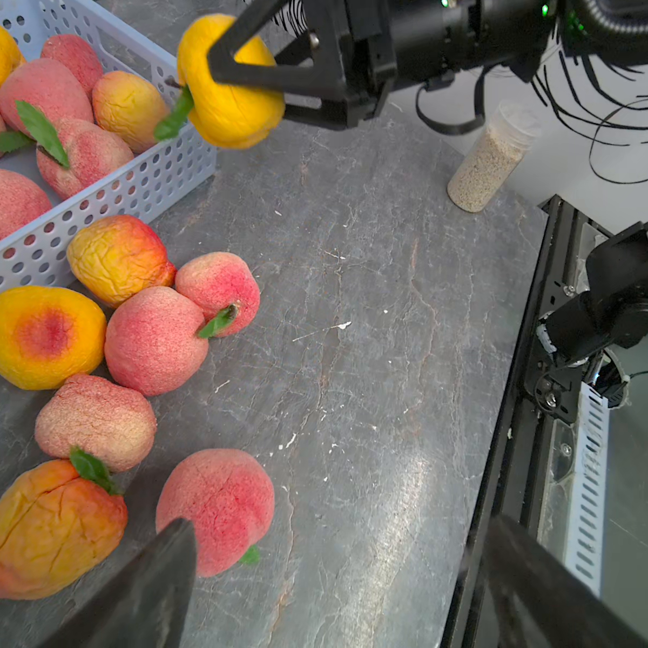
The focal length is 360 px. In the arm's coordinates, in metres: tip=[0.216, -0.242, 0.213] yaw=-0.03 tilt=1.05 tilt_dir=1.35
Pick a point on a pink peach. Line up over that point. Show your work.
Pink peach: at (217, 493)
Going straight down, the gripper lands at: (252, 554)
Offset right in the picture ≈ -0.031 m
Offset up in the picture ≈ 0.027 m
Picture right, in the arm's axes = (cos(yaw), sin(yaw)) = (cos(-0.03), sin(-0.03)) = (1.000, -0.030)
Picture up, in the arm's axes = (-sin(yaw), cos(yaw)) = (0.030, 1.000)
Move = offset right × picture right + offset up × picture up = -0.031 × (1.000, -0.030) + 0.027 × (0.030, 1.000) = (-0.030, 0.028) m
Target = tip + move = (0.216, -0.242) + (-0.030, 0.028) = (0.186, -0.214) m
Length of the move = √((-0.030)² + 0.028²) = 0.041 m
Lined up to begin with (within 0.02 m)? 0.041 ≥ 0.02, so no
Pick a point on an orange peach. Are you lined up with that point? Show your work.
Orange peach: at (44, 533)
Going straight down, the gripper lands at: (252, 554)
Offset right in the picture ≈ -0.117 m
Offset up in the picture ≈ 0.007 m
Picture right, in the arm's axes = (cos(yaw), sin(yaw)) = (cos(-0.03), sin(-0.03)) = (1.000, -0.030)
Picture up, in the arm's axes = (-sin(yaw), cos(yaw)) = (0.030, 1.000)
Move = offset right × picture right + offset up × picture up = -0.117 × (1.000, -0.030) + 0.007 × (0.030, 1.000) = (-0.117, 0.011) m
Target = tip + move = (0.216, -0.242) + (-0.117, 0.011) = (0.099, -0.231) m
Length of the move = √((-0.117)² + 0.011²) = 0.118 m
Lined up (within 0.02 m)? 0.118 ≥ 0.02, so no
